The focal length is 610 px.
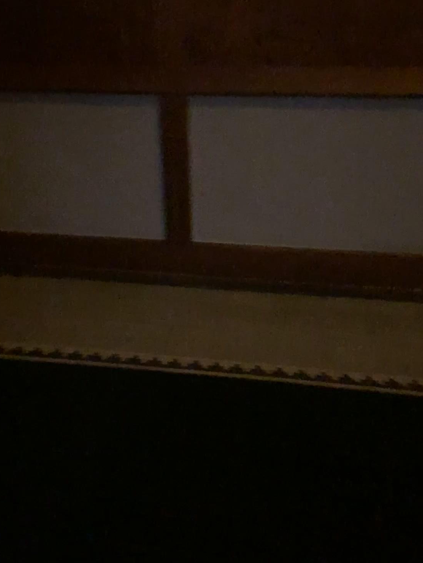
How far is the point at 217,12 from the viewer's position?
2226 mm

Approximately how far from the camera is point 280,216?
2.63 metres

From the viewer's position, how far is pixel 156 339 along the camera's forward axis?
2.47 m

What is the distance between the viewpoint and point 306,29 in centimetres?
222

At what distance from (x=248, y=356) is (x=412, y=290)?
0.82m

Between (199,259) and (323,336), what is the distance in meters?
0.66

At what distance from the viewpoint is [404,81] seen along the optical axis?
2.25 m

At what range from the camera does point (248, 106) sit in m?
2.41

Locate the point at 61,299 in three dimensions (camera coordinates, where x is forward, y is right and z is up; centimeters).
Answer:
(274, -67, -8)

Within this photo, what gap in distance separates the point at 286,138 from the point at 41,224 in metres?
1.19

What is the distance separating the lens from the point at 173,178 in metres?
2.59

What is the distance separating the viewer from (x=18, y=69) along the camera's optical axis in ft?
8.03

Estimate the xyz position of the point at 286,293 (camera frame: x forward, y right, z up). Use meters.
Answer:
(2.76, 0.33, -0.05)

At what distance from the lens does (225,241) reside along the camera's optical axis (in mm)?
2731

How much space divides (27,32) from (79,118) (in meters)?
0.38

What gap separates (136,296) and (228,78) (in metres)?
1.03

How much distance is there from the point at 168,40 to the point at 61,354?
1269 mm

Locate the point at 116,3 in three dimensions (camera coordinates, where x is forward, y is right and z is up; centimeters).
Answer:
(226, -35, 103)
